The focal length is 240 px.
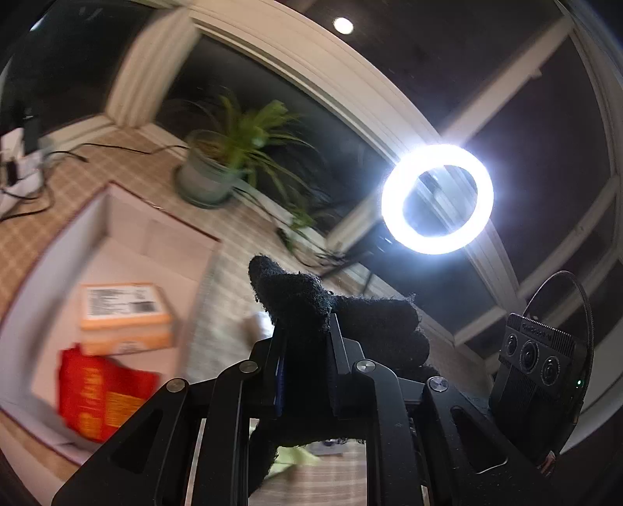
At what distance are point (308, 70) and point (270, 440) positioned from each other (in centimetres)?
56.6

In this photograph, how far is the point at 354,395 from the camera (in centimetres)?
6.7

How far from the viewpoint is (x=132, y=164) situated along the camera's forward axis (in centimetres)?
39.6

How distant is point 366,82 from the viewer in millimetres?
395

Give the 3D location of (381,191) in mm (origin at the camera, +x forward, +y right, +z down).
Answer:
(591, 196, -178)

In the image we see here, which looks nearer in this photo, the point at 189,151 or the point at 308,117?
the point at 189,151

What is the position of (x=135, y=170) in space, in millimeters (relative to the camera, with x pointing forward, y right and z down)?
(393, -370, -191)

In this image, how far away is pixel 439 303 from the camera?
884 millimetres

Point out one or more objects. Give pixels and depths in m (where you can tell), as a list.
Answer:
- orange carton (125, 315): 0.189 m
- red packet (97, 397)
- bright ring light (438, 199)
- black fuzzy glove (312, 304): 0.101 m
- potted plant (218, 171): 0.412 m

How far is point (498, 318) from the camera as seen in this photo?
87.9cm

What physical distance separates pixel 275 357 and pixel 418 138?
0.559 metres

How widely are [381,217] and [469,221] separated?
9.14 inches

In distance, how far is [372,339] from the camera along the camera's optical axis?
0.125 meters

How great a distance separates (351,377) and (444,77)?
2.104ft

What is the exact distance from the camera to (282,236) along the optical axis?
0.605 metres

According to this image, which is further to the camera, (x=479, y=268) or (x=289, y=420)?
(x=479, y=268)

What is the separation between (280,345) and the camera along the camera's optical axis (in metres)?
0.091

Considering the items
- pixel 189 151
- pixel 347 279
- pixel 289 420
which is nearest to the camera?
pixel 289 420
